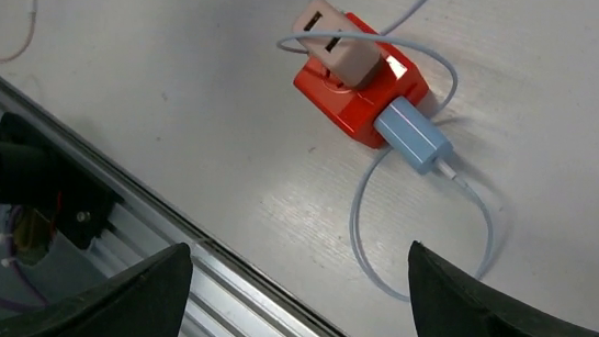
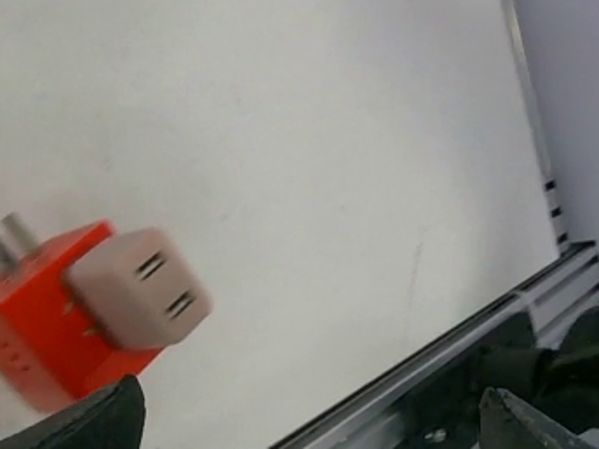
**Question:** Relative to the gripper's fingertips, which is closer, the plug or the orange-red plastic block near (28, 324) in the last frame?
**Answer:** The plug.

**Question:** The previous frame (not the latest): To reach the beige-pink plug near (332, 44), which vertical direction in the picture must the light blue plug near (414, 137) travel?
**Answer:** Up.

